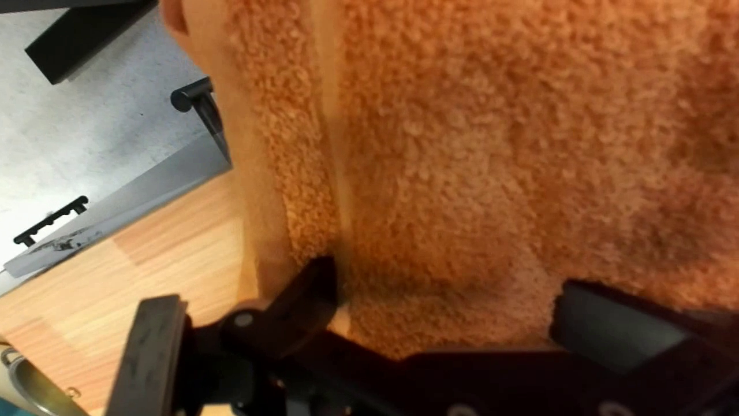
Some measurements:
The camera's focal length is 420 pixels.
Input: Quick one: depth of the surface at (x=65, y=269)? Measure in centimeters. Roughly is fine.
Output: About 18 cm.
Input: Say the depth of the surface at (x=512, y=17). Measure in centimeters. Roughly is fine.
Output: About 10 cm.
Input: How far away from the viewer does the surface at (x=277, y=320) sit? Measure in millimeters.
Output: About 102 mm.
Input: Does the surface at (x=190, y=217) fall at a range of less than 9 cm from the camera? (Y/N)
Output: N.
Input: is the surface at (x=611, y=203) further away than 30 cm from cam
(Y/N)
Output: N.
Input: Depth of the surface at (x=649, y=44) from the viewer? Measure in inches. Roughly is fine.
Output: About 4 in.
